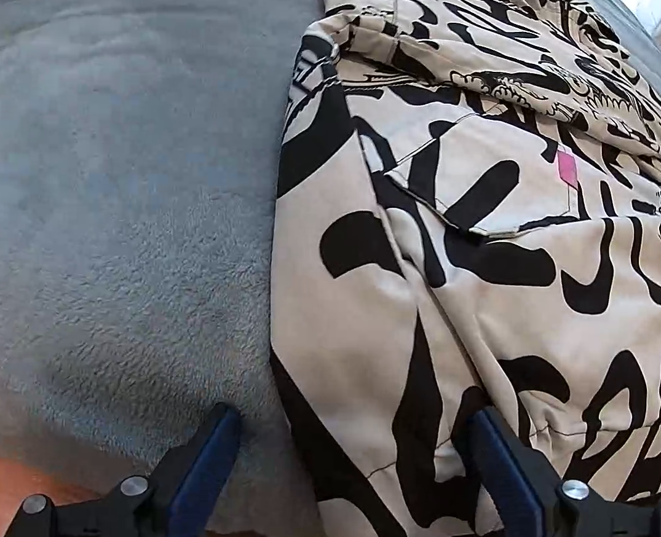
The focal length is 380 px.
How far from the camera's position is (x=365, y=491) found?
0.109 metres

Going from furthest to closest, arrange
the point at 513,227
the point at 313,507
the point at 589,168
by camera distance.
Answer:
the point at 589,168 → the point at 513,227 → the point at 313,507

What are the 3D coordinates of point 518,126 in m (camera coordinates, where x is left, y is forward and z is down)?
(-0.126, 0.225, -0.101)

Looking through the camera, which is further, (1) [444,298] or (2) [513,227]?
(2) [513,227]

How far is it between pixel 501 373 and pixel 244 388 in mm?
90

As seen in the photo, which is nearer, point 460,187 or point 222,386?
point 222,386

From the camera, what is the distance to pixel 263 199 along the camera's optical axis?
163 millimetres

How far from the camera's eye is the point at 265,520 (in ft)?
0.375

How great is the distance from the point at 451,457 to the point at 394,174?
4.70 inches

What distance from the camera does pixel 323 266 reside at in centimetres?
13.3

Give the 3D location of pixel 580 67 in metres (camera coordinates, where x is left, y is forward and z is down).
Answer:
(-0.240, 0.277, -0.210)

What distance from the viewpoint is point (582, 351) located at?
12.8 centimetres

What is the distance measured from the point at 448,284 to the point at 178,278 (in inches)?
3.95

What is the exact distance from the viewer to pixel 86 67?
7.08 inches

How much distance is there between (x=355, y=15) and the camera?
0.218m

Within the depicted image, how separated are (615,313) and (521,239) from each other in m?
0.062

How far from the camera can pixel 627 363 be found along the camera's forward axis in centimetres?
12.9

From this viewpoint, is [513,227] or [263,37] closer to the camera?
[513,227]

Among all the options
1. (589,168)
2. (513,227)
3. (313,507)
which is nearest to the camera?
(313,507)

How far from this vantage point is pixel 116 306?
0.126 m

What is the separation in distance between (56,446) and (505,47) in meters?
0.395

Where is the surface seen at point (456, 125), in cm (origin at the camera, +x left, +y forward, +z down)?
(-7.1, 19.9, -8.4)

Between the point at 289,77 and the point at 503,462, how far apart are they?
0.221 metres
